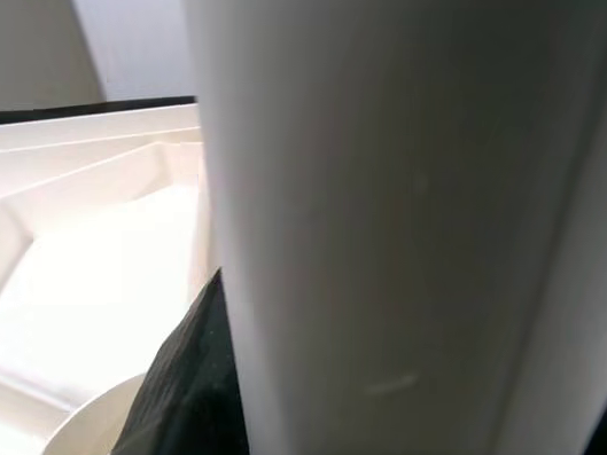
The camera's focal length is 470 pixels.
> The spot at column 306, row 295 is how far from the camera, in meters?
0.056m
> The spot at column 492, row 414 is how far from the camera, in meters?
0.060m
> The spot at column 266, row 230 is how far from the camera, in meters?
0.057m
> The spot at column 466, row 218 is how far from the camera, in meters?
0.048m
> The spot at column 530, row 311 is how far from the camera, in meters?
0.054m
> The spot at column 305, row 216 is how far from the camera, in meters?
0.053m
